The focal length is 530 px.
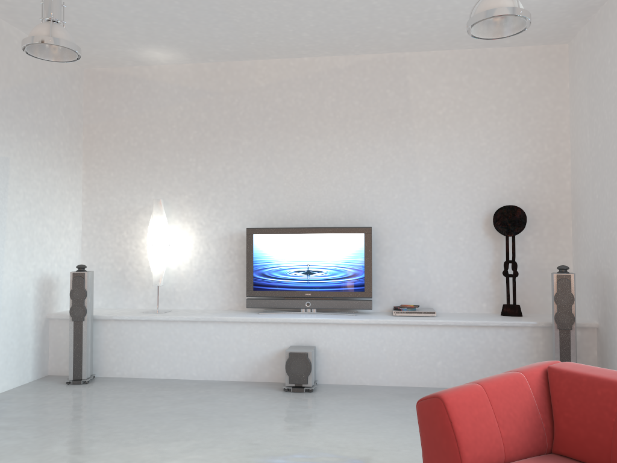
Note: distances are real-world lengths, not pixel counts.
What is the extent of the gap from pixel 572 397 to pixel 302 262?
348cm

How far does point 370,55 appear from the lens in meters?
5.94

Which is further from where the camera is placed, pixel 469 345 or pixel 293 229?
pixel 293 229

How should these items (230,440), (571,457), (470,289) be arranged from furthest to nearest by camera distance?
(470,289) > (230,440) > (571,457)

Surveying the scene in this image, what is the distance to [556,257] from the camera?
221 inches

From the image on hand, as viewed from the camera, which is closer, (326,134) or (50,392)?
(50,392)

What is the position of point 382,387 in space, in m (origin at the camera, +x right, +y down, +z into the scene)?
(0.71, 1.50, 5.13)

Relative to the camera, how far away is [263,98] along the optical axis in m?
6.09

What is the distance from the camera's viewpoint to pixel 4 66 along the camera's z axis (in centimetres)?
506

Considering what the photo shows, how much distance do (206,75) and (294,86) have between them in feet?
3.44

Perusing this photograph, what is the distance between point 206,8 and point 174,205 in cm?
228

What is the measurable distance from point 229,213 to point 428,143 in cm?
235

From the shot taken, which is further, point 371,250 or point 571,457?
point 371,250

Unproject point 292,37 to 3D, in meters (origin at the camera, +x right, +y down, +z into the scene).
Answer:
(-0.16, -1.99, 5.46)

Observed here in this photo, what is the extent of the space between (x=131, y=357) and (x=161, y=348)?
336 mm

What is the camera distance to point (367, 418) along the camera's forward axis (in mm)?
4199

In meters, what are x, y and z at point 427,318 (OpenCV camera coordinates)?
(1.18, 0.86, 5.29)

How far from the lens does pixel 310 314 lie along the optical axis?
556cm

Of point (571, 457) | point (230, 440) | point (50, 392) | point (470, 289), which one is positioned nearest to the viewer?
point (571, 457)

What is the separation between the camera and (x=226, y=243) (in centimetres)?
610

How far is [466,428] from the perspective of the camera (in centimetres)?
232

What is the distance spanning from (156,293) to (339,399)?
2614mm

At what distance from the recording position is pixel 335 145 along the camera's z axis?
596 centimetres
